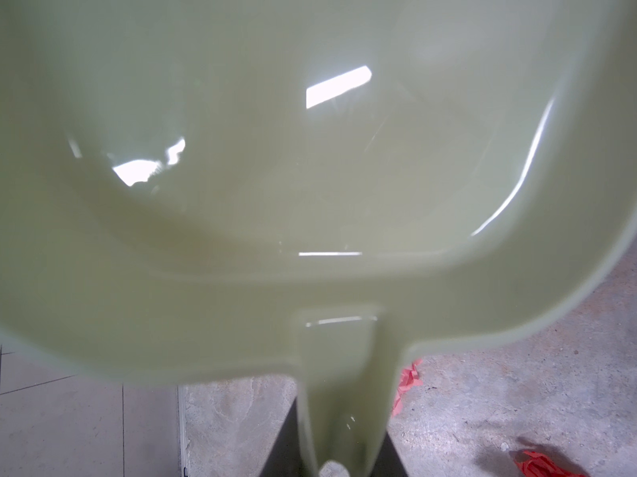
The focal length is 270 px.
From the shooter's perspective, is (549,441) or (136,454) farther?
(136,454)

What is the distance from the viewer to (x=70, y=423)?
30.7 cm

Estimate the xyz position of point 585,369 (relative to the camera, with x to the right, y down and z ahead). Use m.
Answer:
(0.272, 0.124, 0.254)

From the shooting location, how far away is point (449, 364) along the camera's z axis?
11.45 inches

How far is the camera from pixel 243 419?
13.91 inches

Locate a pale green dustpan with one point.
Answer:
(289, 165)

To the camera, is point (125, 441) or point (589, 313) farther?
point (125, 441)

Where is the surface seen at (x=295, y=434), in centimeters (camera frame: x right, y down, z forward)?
(-0.6, 4.7, 6.6)

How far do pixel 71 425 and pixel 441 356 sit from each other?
1.425 feet

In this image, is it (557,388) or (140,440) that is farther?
(140,440)

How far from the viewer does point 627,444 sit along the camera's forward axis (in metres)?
0.236

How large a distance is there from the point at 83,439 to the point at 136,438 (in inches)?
2.76

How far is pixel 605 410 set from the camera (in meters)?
0.244

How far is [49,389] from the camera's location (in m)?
0.298

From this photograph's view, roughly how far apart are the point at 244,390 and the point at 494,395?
0.306 m

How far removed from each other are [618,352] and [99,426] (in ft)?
1.938

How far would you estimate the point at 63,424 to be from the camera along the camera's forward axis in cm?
30.2

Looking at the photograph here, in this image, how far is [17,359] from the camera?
0.923 feet
